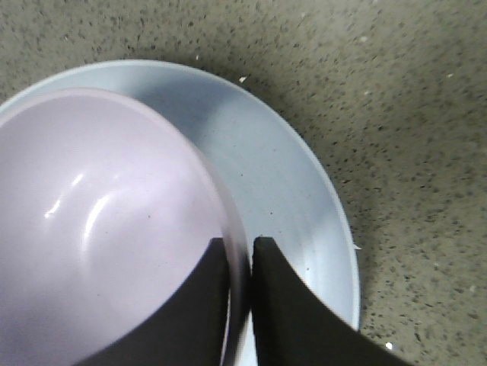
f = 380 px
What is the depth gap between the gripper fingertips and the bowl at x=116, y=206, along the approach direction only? 5.6 cm.
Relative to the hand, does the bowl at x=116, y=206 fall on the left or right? Left.
